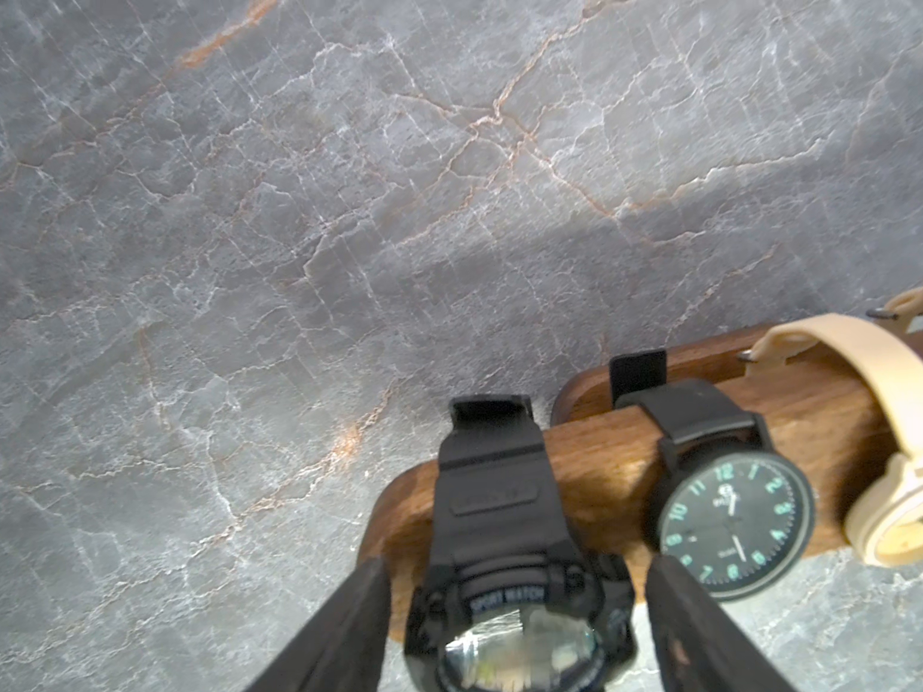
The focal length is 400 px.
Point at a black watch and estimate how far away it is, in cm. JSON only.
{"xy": [520, 636], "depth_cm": 8.2}
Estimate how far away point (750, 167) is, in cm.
18.0
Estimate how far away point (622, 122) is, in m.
0.18
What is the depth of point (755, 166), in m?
0.18
